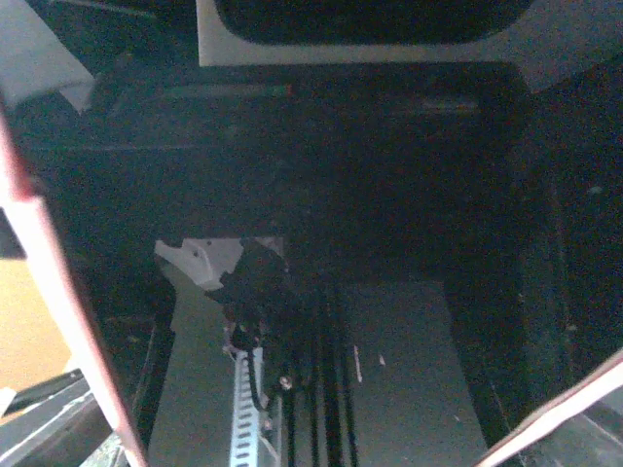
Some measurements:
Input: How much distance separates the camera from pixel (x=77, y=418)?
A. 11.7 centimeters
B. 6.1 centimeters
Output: B
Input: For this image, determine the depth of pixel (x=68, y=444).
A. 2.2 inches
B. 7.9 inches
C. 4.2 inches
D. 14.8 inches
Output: A
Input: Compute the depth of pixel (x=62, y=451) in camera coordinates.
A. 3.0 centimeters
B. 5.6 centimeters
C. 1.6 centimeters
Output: B
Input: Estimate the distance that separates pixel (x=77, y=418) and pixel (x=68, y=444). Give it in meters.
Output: 0.004 meters
